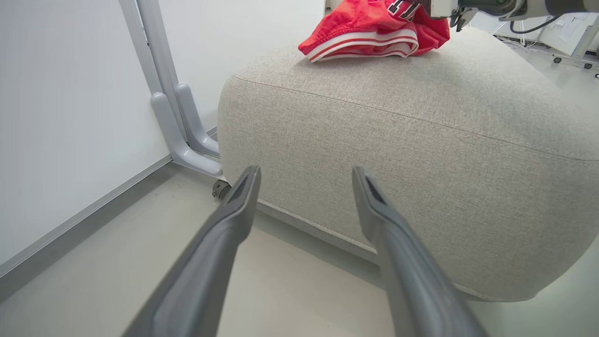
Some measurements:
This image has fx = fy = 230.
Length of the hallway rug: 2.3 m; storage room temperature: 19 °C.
### How far from the camera would you say the red jersey at (369,23) is (mm)?
275mm.

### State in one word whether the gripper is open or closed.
Open

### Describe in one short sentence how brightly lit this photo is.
The scene is brightly and evenly lit.

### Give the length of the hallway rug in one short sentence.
The hallway rug is 2.3 m long.

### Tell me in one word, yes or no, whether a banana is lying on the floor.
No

